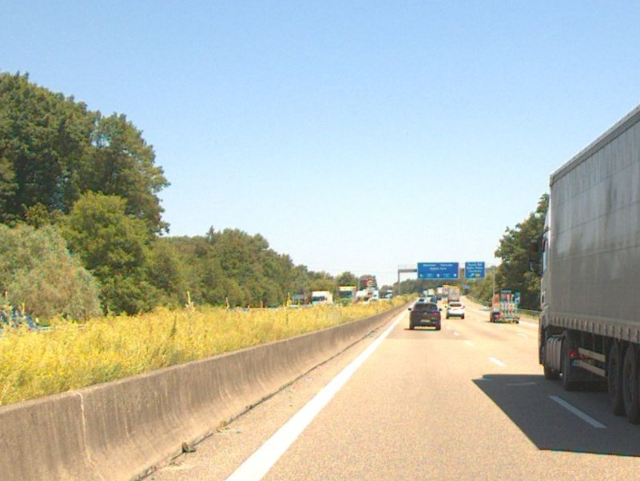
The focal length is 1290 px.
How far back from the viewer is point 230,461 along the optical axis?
13.4 m

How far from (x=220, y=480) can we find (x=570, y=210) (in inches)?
526

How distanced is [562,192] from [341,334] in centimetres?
2293

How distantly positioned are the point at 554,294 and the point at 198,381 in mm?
11915

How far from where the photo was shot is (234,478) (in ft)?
39.6

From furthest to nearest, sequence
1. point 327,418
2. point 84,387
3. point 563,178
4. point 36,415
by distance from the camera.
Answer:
point 563,178
point 327,418
point 84,387
point 36,415

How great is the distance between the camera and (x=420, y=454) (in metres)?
14.1

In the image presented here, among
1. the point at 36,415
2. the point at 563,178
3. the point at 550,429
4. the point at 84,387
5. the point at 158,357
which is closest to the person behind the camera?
the point at 36,415

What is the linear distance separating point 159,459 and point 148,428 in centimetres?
34

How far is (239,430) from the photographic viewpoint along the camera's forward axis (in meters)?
16.8

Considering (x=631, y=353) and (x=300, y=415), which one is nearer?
(x=631, y=353)

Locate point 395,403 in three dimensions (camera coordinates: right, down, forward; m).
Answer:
(1.26, 2.58, 21.42)

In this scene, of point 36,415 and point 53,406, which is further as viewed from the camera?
point 53,406

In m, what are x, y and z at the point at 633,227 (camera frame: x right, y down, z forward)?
(4.21, -0.17, 17.08)

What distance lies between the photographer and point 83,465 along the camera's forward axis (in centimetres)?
1009

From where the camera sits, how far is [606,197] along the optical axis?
19.6 meters

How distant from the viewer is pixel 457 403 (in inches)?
846

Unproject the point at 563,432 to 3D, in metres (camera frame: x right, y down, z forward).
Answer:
(3.18, 2.38, 16.56)

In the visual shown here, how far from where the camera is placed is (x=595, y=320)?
20.2 meters

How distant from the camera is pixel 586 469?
1273cm

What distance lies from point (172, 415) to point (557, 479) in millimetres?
4392

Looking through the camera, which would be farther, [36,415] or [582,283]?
[582,283]

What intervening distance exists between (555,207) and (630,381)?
8.74 meters
